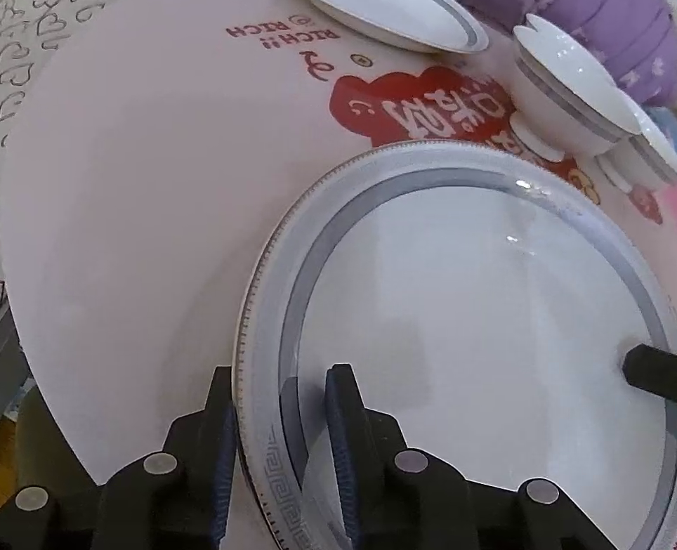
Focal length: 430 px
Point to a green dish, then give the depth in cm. not in this picture
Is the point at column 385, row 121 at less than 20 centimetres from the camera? nope
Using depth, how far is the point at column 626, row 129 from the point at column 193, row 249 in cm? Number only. 31.1
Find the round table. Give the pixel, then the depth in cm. column 152, row 172, 18.9 centimetres
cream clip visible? nope
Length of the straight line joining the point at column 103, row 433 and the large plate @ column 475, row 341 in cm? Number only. 13.9
